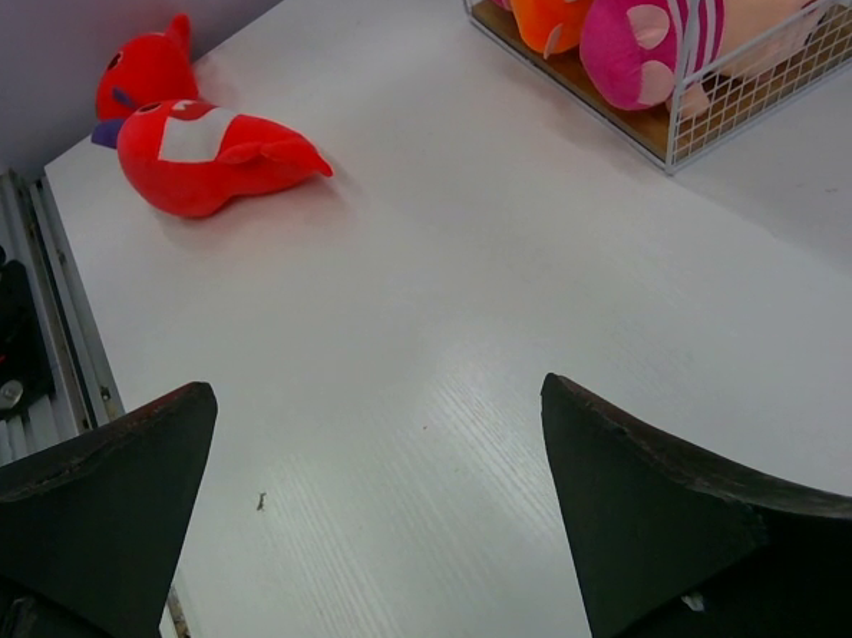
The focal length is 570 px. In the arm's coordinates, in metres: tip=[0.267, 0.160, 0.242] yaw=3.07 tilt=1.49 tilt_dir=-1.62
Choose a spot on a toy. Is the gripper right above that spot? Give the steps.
Toy: at (190, 155)
Going straight down, the gripper lands at: (494, 562)
Gap right in the image: about -0.217 m
Gap up in the image: about 0.323 m
Image right, in the arm's axes = (cos(yaw), sin(yaw)) = (cos(3.07), sin(3.07)) = (-0.997, 0.072)
Image up, in the arm's axes = (-sin(yaw), cos(yaw)) = (-0.072, -0.997)
Move = gap right * image right + gap up * image up = -0.217 * (-0.997, 0.072) + 0.323 * (-0.072, -0.997) = (0.193, -0.338) m
New position = tip + move = (0.267, 0.160) + (0.193, -0.338) = (0.460, -0.178) m
Distance to move = sqrt(0.193^2 + (-0.338)^2) = 0.389 m
Lined up (within 0.02 m)? 0.389 >= 0.02, so no
